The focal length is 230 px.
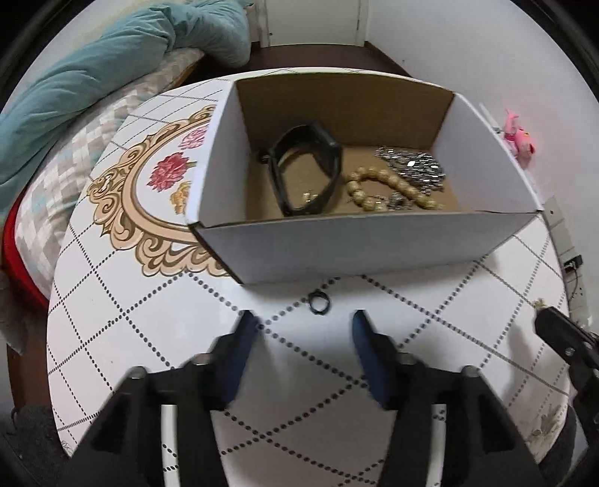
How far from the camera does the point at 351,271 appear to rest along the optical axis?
130 millimetres

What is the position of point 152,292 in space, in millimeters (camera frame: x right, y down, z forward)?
(-105, 27, 135)

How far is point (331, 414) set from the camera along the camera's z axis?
0.349ft

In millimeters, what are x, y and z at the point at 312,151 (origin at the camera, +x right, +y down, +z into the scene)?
(9, -84, 173)

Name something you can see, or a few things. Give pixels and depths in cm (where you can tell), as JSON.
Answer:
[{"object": "white cardboard box", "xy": [337, 247], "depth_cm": 9.6}, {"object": "tabletop", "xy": [112, 318], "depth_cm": 12.6}, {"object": "small black ring", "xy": [318, 302]}, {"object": "printed floral medallion", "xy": [149, 195], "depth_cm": 17.0}]

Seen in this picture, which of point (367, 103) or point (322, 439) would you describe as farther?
point (367, 103)

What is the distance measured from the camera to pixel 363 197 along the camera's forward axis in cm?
15.2

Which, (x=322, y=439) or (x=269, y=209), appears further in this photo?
(x=269, y=209)

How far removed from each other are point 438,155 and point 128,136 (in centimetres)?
37.7

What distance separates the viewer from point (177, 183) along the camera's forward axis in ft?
0.568

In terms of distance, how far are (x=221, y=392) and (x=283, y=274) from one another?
0.071 meters

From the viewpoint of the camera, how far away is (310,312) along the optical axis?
13.1cm

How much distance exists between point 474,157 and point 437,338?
0.135 meters

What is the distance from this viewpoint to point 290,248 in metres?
0.094

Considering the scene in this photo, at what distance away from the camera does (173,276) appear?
0.140 metres

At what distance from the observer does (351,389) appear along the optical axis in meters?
0.112

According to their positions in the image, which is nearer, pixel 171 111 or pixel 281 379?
pixel 281 379

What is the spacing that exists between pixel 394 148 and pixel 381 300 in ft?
0.450
